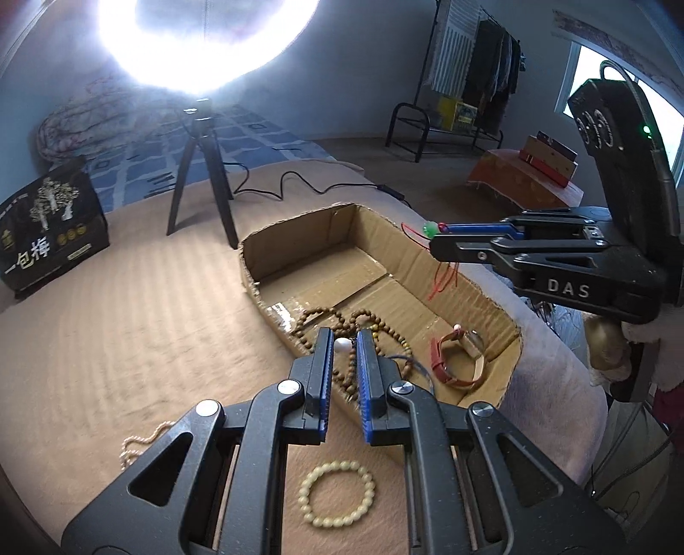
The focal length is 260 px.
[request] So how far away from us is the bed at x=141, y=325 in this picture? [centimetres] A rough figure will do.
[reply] Somewhere near 22cm.
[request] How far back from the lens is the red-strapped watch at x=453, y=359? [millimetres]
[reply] That's 244mm.
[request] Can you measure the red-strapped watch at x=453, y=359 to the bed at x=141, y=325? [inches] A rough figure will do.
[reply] About 13in apart.
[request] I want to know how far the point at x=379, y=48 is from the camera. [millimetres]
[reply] I'd estimate 1395mm.
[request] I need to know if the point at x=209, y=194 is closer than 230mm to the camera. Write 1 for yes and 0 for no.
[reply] 0
